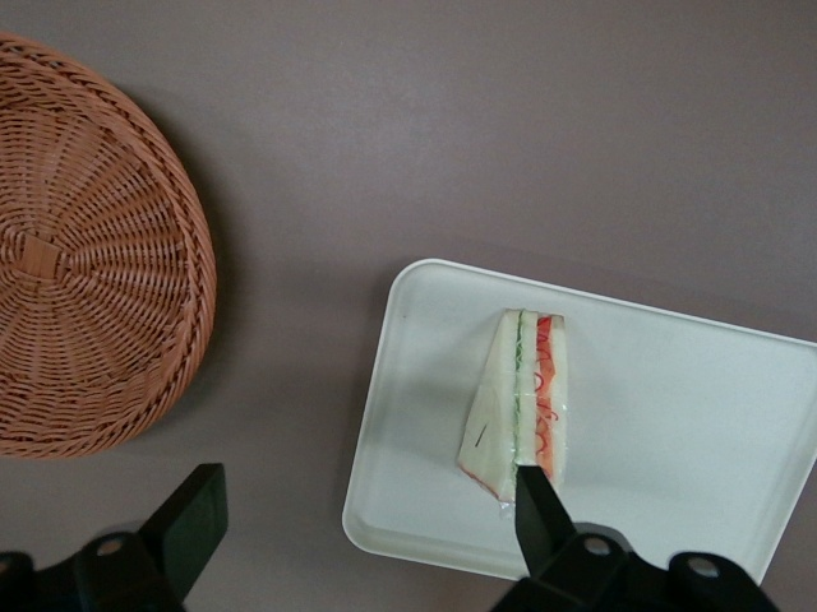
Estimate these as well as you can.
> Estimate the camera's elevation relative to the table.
Around 38.9 cm
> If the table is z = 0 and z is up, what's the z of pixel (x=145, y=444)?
Around 0.0 cm
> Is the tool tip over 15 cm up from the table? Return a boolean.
True
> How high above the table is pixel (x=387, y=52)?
Around 0.0 cm
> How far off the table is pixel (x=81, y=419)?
Around 3.3 cm
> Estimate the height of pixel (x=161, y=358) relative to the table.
Around 1.8 cm
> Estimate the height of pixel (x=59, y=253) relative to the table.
Around 1.6 cm
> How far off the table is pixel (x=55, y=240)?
Around 1.7 cm
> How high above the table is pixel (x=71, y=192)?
Around 1.8 cm
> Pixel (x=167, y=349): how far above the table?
Around 1.8 cm
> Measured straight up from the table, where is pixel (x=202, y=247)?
Around 5.9 cm
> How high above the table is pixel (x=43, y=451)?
Around 5.2 cm
